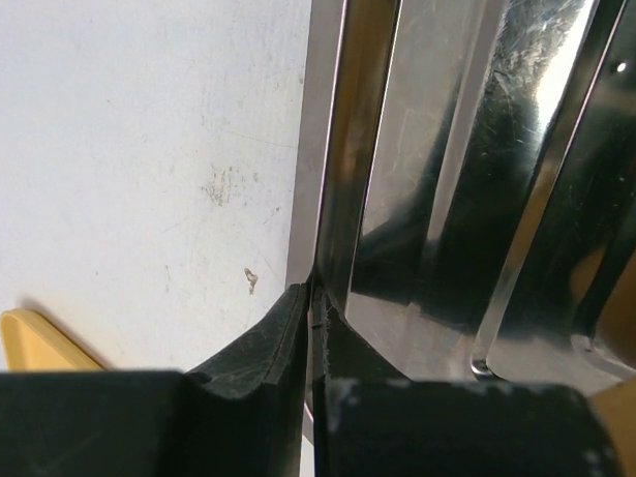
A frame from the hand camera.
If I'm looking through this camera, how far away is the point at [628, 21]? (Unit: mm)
88 mm.
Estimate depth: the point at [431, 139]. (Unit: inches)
Approximately 4.7 in.
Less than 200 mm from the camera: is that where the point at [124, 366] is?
No.
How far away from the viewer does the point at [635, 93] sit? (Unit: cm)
Approximately 9.1 cm.
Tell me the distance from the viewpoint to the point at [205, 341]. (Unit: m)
It's 0.215 m away.
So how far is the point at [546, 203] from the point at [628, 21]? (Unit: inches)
approx 1.6 in
